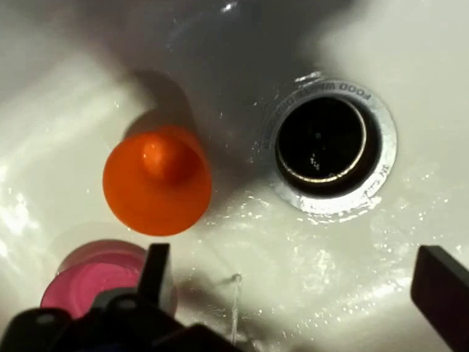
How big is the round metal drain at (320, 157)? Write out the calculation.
True span ≈ 11.2 cm
Edges: (288, 202), (369, 92)
Span in pixels = √((369 - 288)² + (202 - 92)²) = 137 px
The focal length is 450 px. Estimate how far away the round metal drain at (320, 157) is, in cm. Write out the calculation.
Depth = focal length · true span / span in pixels = 450 · 11.2 / 137 = 36.8 cm
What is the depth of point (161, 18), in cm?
35.4
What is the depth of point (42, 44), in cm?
36.3
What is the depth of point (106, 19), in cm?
35.6
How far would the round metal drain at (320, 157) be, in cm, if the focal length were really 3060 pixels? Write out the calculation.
Depth = focal length · true span / span in pixels = 3060 · 11.2 / 137 = 250.2 cm
